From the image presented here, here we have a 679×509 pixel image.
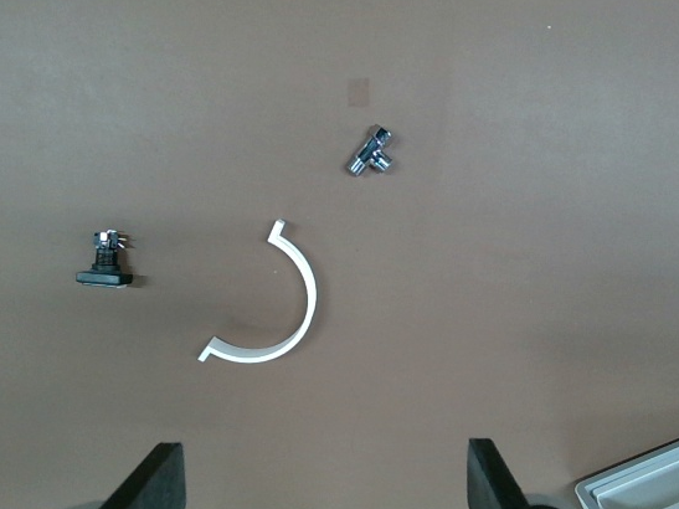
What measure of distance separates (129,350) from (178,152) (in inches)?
9.78

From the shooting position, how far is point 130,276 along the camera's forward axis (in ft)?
1.874

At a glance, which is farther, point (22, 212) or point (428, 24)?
point (22, 212)

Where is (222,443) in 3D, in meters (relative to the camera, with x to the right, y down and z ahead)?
(-0.149, 0.243, 0.613)

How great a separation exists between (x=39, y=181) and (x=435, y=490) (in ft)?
2.011

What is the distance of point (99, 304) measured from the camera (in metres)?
0.584

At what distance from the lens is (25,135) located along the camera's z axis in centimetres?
55.1

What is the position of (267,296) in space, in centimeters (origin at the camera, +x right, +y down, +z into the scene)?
(-8.5, 5.0, 57.4)

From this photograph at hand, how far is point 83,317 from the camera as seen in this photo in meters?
0.587

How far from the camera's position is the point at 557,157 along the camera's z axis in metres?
0.533

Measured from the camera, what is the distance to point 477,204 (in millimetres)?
546

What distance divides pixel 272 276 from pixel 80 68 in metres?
0.306

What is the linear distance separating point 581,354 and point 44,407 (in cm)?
67.5

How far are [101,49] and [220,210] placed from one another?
210mm

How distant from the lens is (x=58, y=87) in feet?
1.772

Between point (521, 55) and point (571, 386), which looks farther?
point (571, 386)

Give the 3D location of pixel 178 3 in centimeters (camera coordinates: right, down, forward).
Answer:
(-17.0, -26.5, 51.9)

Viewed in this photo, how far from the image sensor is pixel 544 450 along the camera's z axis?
59.9 cm

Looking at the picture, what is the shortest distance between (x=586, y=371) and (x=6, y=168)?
0.724 meters

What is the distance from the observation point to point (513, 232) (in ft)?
1.806

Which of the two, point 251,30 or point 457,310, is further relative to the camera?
point 457,310
